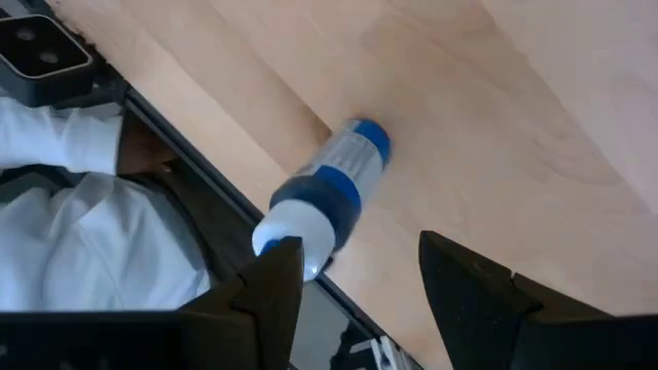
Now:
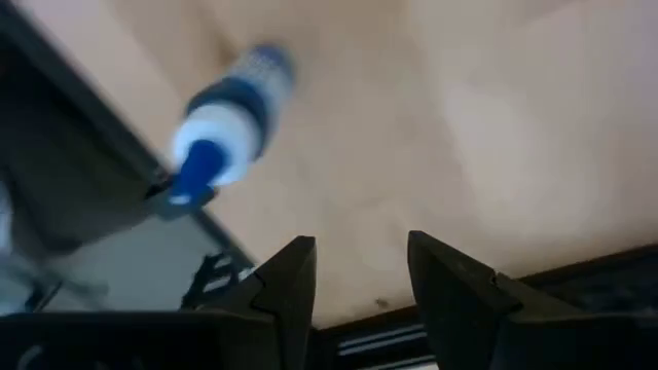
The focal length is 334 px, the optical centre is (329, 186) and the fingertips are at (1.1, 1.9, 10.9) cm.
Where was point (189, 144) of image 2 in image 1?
[265, 242]
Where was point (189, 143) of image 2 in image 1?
[265, 242]
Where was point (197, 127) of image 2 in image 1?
[270, 229]
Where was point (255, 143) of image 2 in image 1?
[333, 238]
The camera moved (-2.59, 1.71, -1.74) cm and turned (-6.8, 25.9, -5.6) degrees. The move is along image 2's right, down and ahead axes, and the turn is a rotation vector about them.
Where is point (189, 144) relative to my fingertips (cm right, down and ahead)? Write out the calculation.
In image 1: (265, 242)
Lens distortion: small
Without the rotation = (265, 242) rotated by (6.8, -25.9, 5.6) degrees = (77, 193)
Shift in x = 77 - 189 = -112 px
Pixels from centre = 77 - 329 = -252 px
Depth = (focal length * move right - pixels from centre * move ahead) / shift = (334 * (-2.59) - (-252) * (-1.74)) / (-112) = (-865.06 - 438.48) / (-112) = -1303.54 / (-112) = 11.6 cm
Right of the camera = (x - centre x) * depth / focal length = (189 - 329) * 11.6 / 334 = -4.9 cm
Down from the camera = (y - centre y) * depth / focal length = (144 - 186) * 11.6 / 334 = -1.5 cm
From the fingertips = (right, down, depth) - fingertips = (-4.9, -1.5, 11.6) - (1.1, 1.9, 10.9) = (-6.0, -3.4, 0.7) cm
Would the fingertips close on that exact spot? no
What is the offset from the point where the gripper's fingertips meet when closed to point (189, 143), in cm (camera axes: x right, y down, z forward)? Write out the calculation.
In image 1: (265, 242)
Lens distortion: small
Without the rotation = (265, 242) rotated by (6.8, -25.9, 5.6) degrees = (77, 193)
Shift in x = 77 - 189 = -112 px
Pixels from centre = 77 - 329 = -252 px
Depth = (focal length * move right - pixels from centre * move ahead) / shift = (334 * (-2.59) - (-252) * (-1.74)) / (-112) = (-865.06 - 438.48) / (-112) = -1303.54 / (-112) = 11.6 cm
Right of the camera = (x - centre x) * depth / focal length = (189 - 329) * 11.6 / 334 = -4.9 cm
Down from the camera = (y - centre y) * depth / focal length = (143 - 186) * 11.6 / 334 = -1.5 cm
From the fingertips = (right, down, depth) - fingertips = (-4.9, -1.5, 11.6) - (1.1, 1.9, 10.9) = (-6.0, -3.4, 0.7) cm
Would the fingertips close on that exact spot? no
